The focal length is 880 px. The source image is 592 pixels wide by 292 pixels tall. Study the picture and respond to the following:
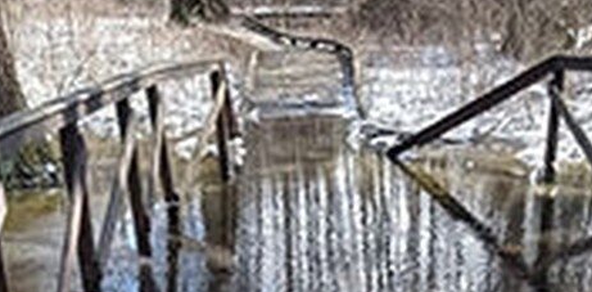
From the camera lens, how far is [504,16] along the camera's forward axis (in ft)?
48.6

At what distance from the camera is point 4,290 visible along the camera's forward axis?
149 inches

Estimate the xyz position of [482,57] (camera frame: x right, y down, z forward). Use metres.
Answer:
(2.99, -1.42, 14.11)

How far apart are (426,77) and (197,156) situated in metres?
7.43

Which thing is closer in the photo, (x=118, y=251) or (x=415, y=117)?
(x=118, y=251)

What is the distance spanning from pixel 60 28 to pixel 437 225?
1112 centimetres

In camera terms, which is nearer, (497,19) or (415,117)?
(415,117)

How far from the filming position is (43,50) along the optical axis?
14.3m

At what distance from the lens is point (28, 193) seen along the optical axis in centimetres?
848

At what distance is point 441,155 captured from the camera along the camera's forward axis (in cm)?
969

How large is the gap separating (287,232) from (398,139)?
12.9ft

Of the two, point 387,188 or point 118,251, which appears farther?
point 387,188

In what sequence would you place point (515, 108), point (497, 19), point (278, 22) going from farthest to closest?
point (278, 22) > point (497, 19) > point (515, 108)

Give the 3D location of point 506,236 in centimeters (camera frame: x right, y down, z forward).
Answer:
(157, 67, 647)

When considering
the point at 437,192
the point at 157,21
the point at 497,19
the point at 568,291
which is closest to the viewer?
the point at 568,291

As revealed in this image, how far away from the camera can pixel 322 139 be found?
434 inches

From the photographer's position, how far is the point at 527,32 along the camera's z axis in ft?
46.9

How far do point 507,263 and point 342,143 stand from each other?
195 inches

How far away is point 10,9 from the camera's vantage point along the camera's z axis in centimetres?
1463

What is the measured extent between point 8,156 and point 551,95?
533 centimetres

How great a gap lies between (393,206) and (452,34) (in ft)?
28.1

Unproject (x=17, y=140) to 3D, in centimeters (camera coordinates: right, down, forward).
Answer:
(-129, -2, 415)

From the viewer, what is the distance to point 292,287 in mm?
5409
